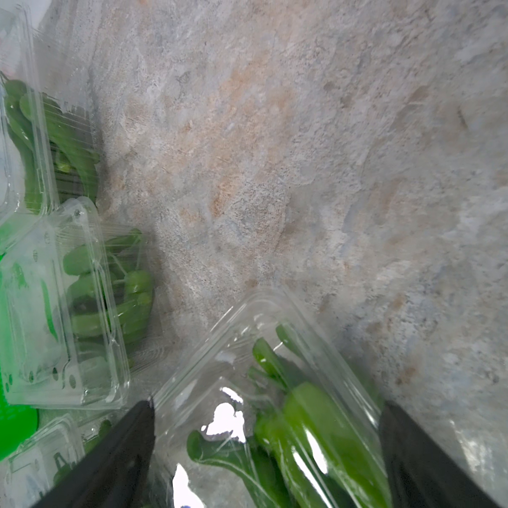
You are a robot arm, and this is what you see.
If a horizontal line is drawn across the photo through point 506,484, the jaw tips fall above it.
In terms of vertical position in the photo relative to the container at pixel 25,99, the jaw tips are further down.
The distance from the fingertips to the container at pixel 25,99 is 0.295 m.
